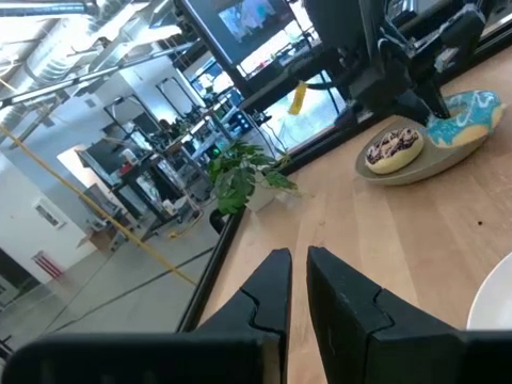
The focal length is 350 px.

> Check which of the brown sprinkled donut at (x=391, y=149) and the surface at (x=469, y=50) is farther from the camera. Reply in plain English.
The surface at (x=469, y=50), by depth.
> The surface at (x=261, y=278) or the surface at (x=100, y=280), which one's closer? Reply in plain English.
The surface at (x=261, y=278) is closer.
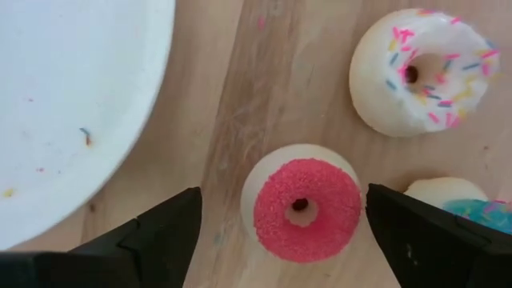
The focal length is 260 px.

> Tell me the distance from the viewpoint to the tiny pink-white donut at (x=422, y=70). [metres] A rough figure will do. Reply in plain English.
0.1 metres.
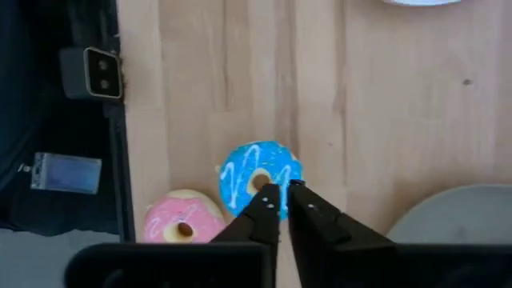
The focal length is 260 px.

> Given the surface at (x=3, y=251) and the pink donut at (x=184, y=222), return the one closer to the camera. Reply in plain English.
The pink donut at (x=184, y=222) is the nearer one.
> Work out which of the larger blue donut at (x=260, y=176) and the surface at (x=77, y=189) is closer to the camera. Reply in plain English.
The nearer one is the larger blue donut at (x=260, y=176).
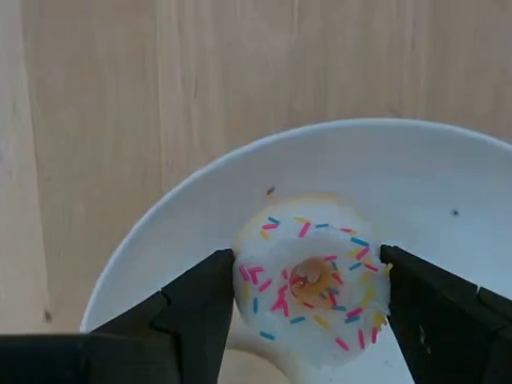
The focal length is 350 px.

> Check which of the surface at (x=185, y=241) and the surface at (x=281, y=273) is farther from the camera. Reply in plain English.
It would be the surface at (x=185, y=241).
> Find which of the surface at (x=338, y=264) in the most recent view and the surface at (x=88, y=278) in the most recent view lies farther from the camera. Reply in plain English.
The farther one is the surface at (x=88, y=278) in the most recent view.
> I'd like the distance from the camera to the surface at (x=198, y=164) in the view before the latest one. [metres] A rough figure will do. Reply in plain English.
It's 0.3 metres away.
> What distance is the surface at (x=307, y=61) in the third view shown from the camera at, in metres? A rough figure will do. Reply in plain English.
Maybe 0.3 metres.
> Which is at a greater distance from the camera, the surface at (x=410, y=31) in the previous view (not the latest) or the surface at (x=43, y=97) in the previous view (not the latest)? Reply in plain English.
Farther: the surface at (x=43, y=97) in the previous view (not the latest)
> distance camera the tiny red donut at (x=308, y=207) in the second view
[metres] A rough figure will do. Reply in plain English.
Its depth is about 0.1 metres.
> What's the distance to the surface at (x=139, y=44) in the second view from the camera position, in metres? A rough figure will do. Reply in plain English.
Its depth is about 0.1 metres.
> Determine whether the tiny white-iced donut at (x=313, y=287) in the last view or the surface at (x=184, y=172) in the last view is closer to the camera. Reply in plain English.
The nearer one is the tiny white-iced donut at (x=313, y=287) in the last view.
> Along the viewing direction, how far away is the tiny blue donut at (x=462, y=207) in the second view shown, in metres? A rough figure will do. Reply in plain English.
It's roughly 0.1 metres from the lens.
